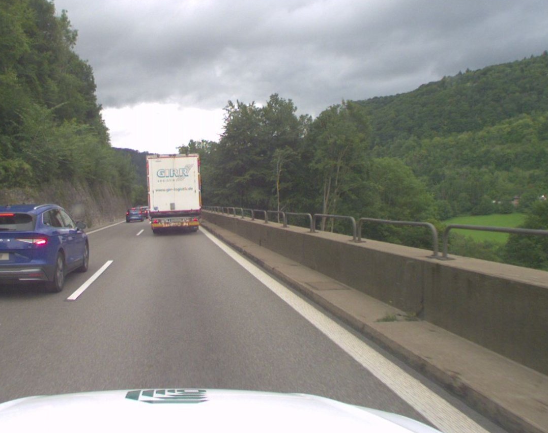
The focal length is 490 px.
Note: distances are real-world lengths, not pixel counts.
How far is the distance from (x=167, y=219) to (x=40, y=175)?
34.4 feet

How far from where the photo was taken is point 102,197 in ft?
164

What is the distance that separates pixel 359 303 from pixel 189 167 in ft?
55.6

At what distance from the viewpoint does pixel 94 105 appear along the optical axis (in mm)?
67629

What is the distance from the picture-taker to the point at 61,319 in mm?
6251

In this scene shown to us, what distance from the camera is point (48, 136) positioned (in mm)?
27902

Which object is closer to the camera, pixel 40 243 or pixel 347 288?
pixel 40 243

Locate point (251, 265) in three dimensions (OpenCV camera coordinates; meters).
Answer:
(-0.65, 1.16, 11.93)

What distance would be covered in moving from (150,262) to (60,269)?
14.5 ft

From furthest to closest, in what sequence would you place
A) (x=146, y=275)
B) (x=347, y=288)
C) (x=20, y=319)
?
1. (x=146, y=275)
2. (x=347, y=288)
3. (x=20, y=319)

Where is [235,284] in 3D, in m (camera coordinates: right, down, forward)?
(-0.80, 1.25, 9.35)

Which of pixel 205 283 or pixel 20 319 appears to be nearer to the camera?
pixel 20 319

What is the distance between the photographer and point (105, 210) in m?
49.2

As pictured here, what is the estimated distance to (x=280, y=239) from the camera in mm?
13317

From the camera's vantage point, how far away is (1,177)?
853 inches

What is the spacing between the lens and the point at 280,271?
33.5ft

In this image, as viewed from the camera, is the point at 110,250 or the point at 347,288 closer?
the point at 347,288

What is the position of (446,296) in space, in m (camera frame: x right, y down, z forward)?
(1.72, 0.83, 5.80)

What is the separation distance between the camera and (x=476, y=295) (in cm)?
529

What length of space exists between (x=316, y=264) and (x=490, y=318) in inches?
209

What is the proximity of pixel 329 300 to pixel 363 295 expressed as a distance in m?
0.60

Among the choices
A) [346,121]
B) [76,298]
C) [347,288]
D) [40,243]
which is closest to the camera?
[40,243]

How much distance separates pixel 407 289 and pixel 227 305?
2453 millimetres
